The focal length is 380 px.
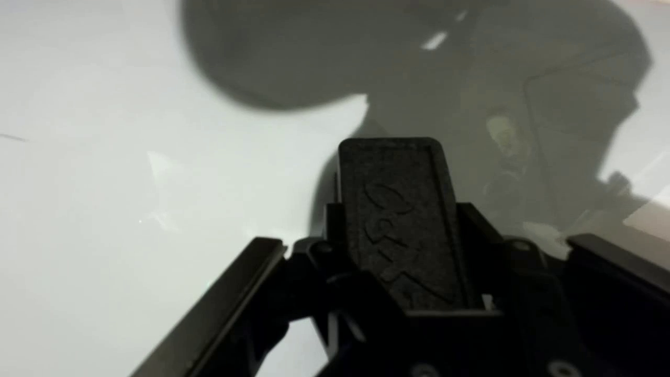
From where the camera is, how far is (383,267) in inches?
5.56

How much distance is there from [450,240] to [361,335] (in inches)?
2.99

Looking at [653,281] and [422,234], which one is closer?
[653,281]

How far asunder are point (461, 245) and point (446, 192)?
23 mm

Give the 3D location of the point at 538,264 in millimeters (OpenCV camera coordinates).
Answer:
(62, 23, 116)

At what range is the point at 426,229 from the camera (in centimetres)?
14.8

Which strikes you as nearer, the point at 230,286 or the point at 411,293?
the point at 230,286

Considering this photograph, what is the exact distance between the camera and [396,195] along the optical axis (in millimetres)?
156

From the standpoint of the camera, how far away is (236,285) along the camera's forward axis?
0.103 metres

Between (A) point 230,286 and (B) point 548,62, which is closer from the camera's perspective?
(A) point 230,286

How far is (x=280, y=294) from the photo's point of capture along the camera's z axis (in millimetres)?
114

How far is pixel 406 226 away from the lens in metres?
0.148

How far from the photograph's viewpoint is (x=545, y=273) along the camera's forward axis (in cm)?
10.6

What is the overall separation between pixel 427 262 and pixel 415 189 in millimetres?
32

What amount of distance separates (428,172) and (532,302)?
0.079 m

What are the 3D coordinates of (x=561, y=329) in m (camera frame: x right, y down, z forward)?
(0.049, 0.030, 0.083)

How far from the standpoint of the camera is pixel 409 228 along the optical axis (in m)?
0.148

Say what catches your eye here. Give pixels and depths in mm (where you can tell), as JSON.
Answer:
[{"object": "glossy white-grey table", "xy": [104, 210]}, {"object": "eraser", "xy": [389, 172], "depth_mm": 163}]
